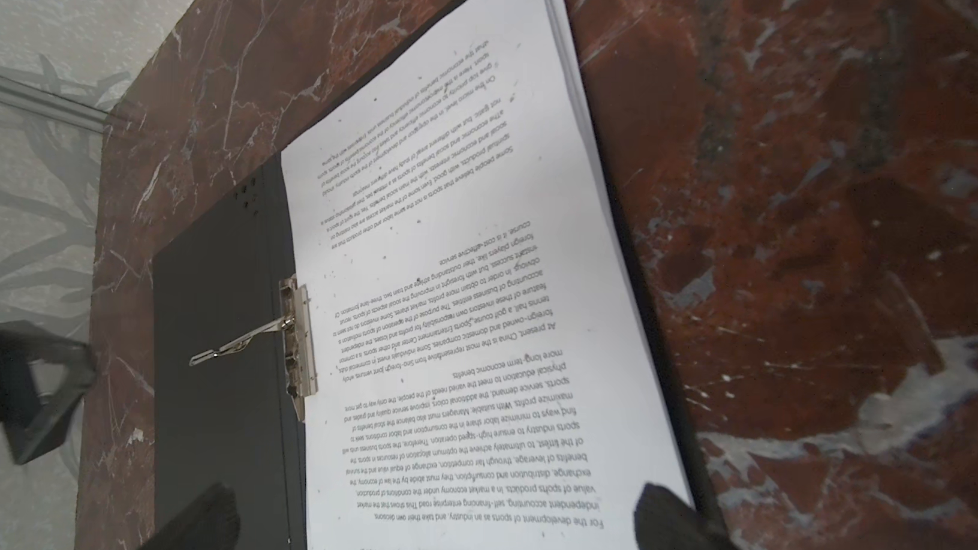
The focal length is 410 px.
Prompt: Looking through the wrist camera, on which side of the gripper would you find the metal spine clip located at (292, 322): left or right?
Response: Left.

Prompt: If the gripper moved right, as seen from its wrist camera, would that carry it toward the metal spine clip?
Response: No.

